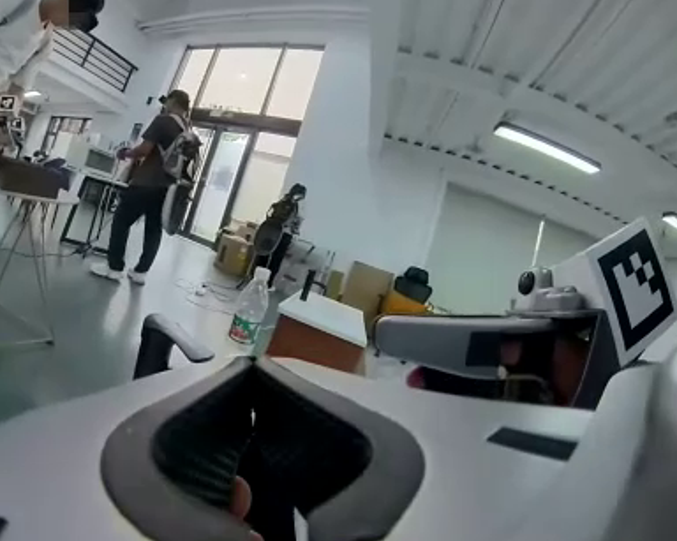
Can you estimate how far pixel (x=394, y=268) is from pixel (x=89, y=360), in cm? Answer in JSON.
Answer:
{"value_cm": 355}
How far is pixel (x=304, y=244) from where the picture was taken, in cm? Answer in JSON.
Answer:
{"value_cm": 357}
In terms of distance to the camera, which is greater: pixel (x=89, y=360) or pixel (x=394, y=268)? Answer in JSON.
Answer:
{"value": "pixel (x=394, y=268)"}
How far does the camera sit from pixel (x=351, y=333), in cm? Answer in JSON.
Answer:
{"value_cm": 117}
